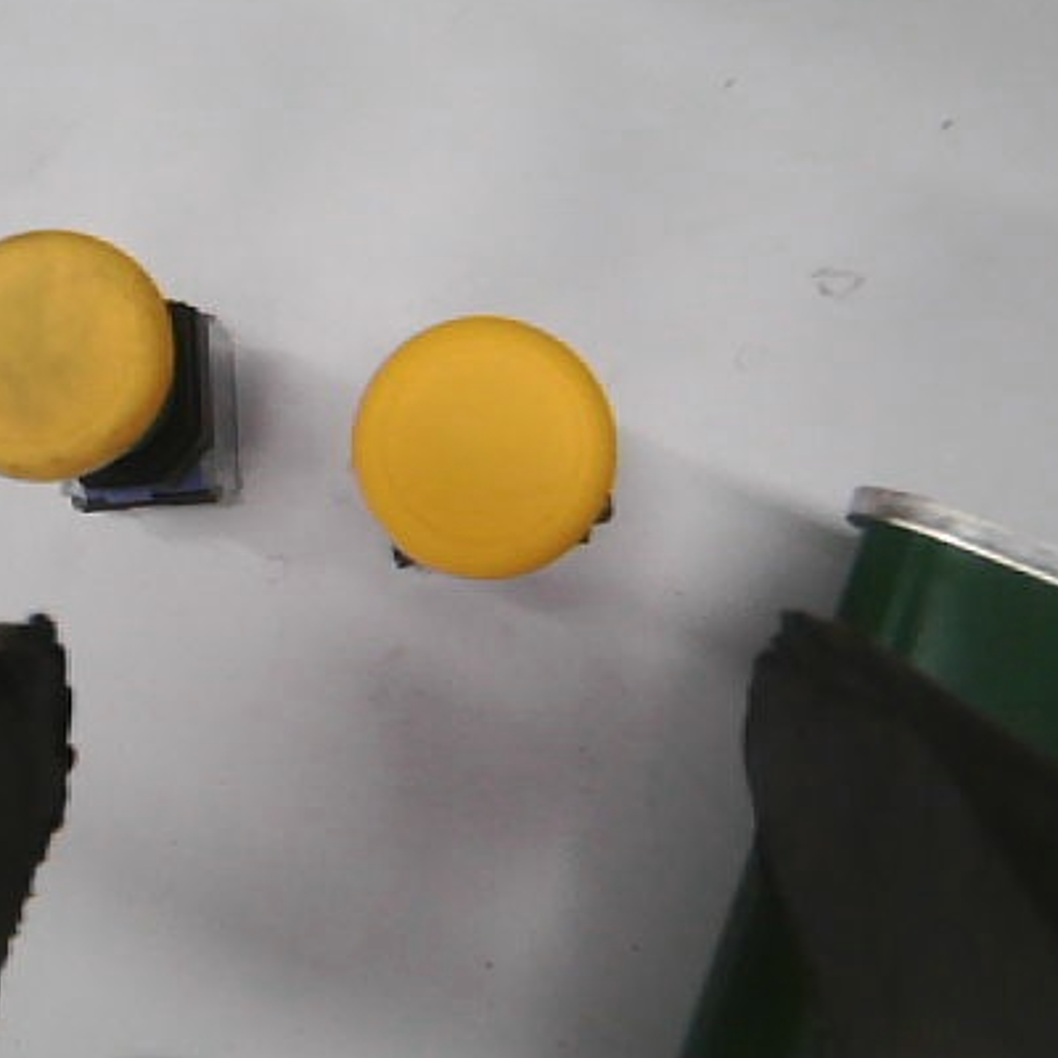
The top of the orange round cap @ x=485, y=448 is 3.0 inches above the work surface.
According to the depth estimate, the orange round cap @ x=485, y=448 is 7.3 inches from the camera.
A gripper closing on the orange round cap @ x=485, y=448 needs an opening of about 1.5 inches.
